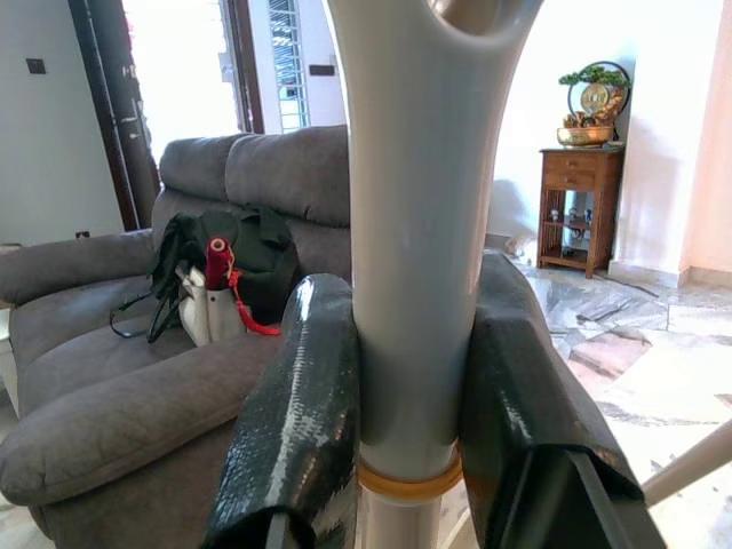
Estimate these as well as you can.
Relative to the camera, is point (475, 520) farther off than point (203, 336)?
No
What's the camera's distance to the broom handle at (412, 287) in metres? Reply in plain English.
0.069 m from the camera.
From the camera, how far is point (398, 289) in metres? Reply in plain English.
It's 0.070 m away.
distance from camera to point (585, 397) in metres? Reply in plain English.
Estimated at 0.064 m.
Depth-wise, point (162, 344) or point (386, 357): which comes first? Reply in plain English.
It looks like point (386, 357) is nearer.
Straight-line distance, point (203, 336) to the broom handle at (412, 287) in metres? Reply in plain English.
Just about 0.962 m.
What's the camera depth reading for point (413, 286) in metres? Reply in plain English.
Around 0.069 m.
